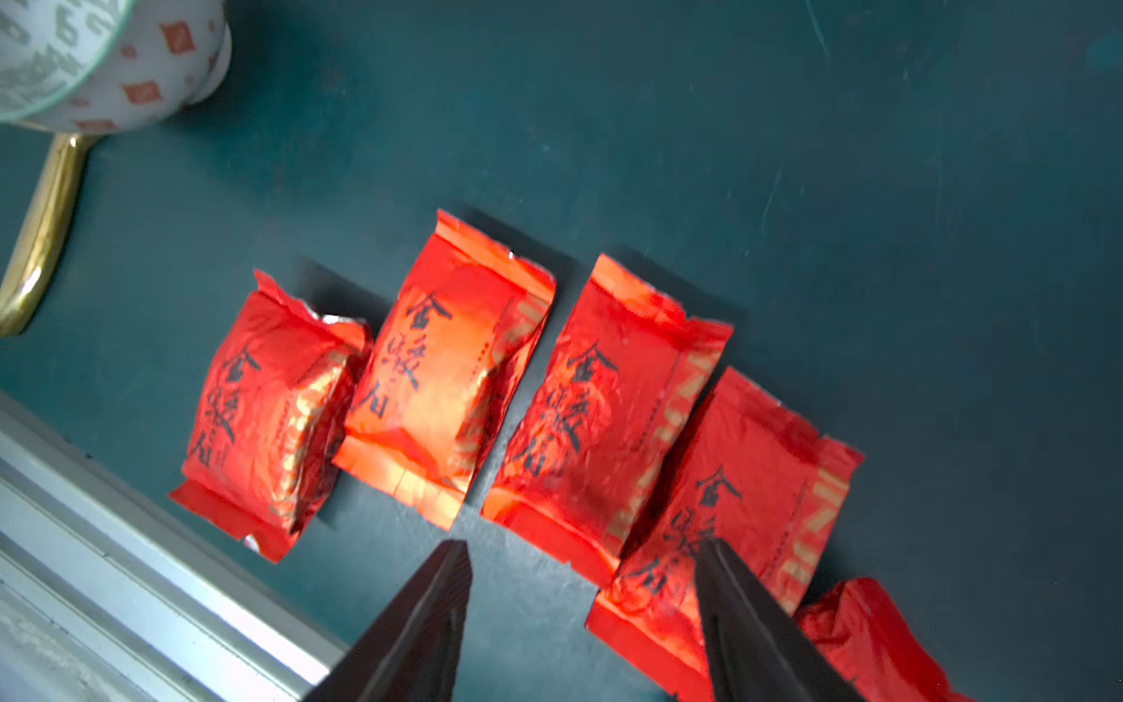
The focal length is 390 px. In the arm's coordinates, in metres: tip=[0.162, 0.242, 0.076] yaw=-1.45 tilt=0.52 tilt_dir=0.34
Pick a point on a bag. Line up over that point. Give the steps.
Bag: pixel (747, 486)
Where the gripper would land: (586, 502)
Offset right in the picture ≈ 0.054 m
Offset up in the picture ≈ 0.008 m
Picture right, in the arm's axes = (cos(yaw), sin(yaw)) = (cos(-1.45), sin(-1.45)) = (0.121, -0.993)
Picture up, in the arm's axes = (-sin(yaw), cos(yaw)) = (0.993, 0.121)
Move = offset right × picture right + offset up × picture up = 0.054 × (0.121, -0.993) + 0.008 × (0.993, 0.121) = (0.014, -0.053) m
Target = tip + move = (0.162, 0.242) + (0.014, -0.053) = (0.176, 0.189) m
Distance to move = √(0.014² + (-0.053)²) = 0.055 m
Lined up to begin with (within 0.02 m)? 0.055 ≥ 0.02, so no
